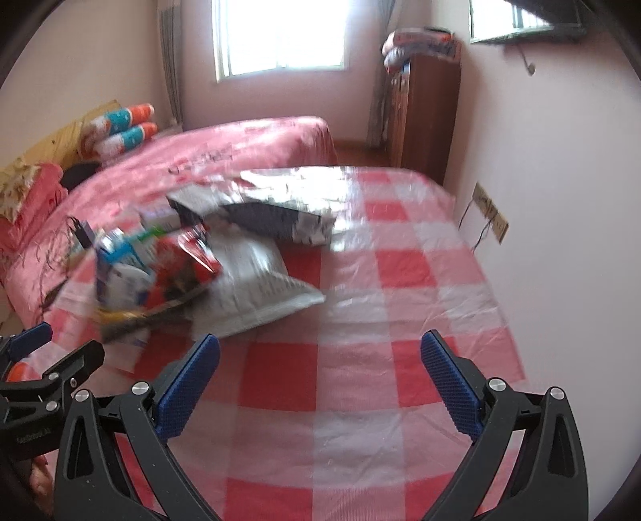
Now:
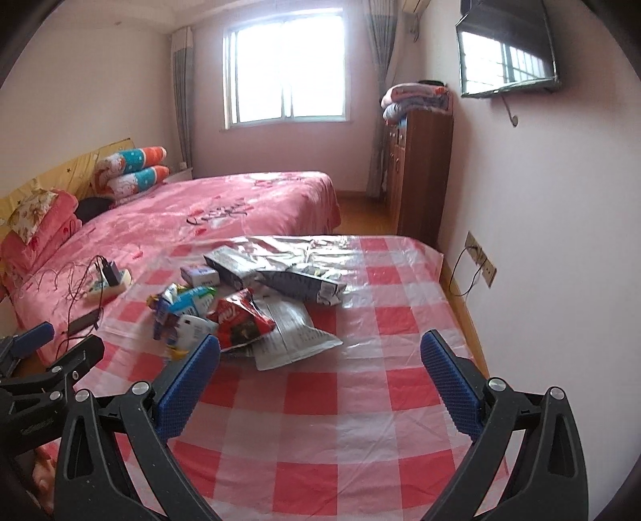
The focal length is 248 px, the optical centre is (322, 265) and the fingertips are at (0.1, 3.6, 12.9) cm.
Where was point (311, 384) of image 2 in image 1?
[280, 362]
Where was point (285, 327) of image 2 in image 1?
[240, 275]
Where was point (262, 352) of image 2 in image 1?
[203, 312]
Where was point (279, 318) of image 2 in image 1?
[235, 263]
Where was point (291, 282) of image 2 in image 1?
[261, 215]
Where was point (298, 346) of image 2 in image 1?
[256, 302]
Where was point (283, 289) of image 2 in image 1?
[251, 225]
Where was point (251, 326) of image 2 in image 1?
[190, 273]
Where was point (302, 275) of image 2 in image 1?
[274, 206]
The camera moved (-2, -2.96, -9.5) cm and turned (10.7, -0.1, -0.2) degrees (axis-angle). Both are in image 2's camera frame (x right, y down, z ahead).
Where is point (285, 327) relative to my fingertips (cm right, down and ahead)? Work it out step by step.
Match in image 1: (240, 275)
Lens distortion: small
With the camera's turn undone = (240, 275) rotated by (-10.7, 0.1, 0.2) degrees = (238, 322)
Disparity in x = 238 − 285 = -47 px
Pixels from centre = 238 − 322 = -84 px
Depth = (focal length × move right − pixels from centre × move ahead) / disparity = (248 × (-2) − (-84) × (-9.5)) / (-47) = (-496 − 798) / (-47) = -1294 / (-47) = 27.5 cm
Right of the camera ≈ -4.2 cm
Down from the camera ≈ 7.1 cm
Offset = (right, down, depth) − fingertips = (-4.2, 7.1, 27.5) − (0.1, 3.6, 12.9) = (-4.3, 3.5, 14.6) cm
Would closing now pinch that exact spot? no
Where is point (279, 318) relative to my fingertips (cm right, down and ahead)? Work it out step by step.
Match in image 1: (235, 263)
Lens distortion: small
With the camera's turn undone = (235, 263) rotated by (-10.7, 0.1, 0.2) degrees = (234, 309)
Disparity in x = 234 − 279 = -45 px
Pixels from centre = 234 − 322 = -88 px
Depth = (focal length × move right − pixels from centre × move ahead) / disparity = (248 × (-2) − (-88) × (-9.5)) / (-45) = (-496 − 836) / (-45) = -1332 / (-45) = 29.6 cm
Right of the camera ≈ -5.4 cm
Down from the camera ≈ 6.5 cm
Offset = (right, down, depth) − fingertips = (-5.4, 6.5, 29.6) − (0.1, 3.6, 12.9) = (-5.5, 2.9, 16.7) cm
Would closing now pinch that exact spot? no
